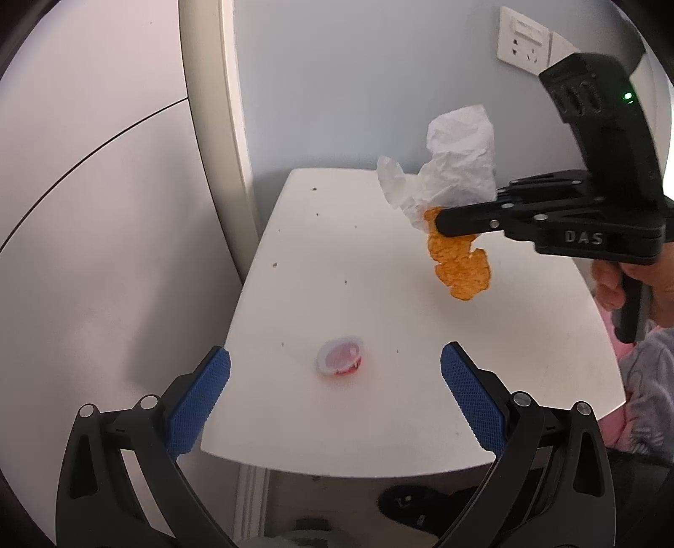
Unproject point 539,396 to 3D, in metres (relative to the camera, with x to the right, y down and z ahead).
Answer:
(0.149, 0.084, 0.130)

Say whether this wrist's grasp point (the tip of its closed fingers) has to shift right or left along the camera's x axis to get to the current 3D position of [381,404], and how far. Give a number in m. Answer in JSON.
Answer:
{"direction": "right", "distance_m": 0.028}

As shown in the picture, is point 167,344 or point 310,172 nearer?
point 167,344

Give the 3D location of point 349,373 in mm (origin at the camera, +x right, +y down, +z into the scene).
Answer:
(10, 57, 154)

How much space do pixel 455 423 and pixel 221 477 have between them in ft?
1.445

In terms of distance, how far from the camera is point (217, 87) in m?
0.233

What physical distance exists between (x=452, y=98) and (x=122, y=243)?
0.409 meters

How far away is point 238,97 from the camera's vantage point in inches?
10.45

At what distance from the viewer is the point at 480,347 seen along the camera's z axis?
0.161 m

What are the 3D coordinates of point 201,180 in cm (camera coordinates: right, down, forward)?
(-18.3, -13.9, 30.9)

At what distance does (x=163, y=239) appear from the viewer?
0.811 ft

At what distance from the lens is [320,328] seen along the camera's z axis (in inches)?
6.89

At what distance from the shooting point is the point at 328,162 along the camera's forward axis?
341 millimetres

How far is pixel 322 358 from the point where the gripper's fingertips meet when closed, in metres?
0.034

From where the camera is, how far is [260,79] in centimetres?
25.0

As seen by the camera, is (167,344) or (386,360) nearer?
(386,360)

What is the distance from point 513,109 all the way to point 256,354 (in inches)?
16.62

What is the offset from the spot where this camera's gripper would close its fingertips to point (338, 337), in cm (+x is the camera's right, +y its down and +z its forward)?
(0.4, 0.3, 4.0)

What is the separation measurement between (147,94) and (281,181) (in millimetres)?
236

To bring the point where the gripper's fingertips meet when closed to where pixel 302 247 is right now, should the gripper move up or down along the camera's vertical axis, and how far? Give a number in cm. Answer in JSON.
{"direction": "up", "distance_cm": 6.4}

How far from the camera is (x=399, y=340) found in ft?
0.550

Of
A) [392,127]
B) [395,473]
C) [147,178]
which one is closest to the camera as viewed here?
[395,473]

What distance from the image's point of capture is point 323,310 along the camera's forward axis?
0.184 m

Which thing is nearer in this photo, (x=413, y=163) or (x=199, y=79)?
(x=199, y=79)

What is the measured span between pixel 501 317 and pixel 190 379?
208 mm

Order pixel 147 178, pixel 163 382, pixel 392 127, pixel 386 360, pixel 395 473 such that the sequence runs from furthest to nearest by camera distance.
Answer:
pixel 392 127 → pixel 163 382 → pixel 147 178 → pixel 386 360 → pixel 395 473

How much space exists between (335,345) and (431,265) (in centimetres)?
10.9
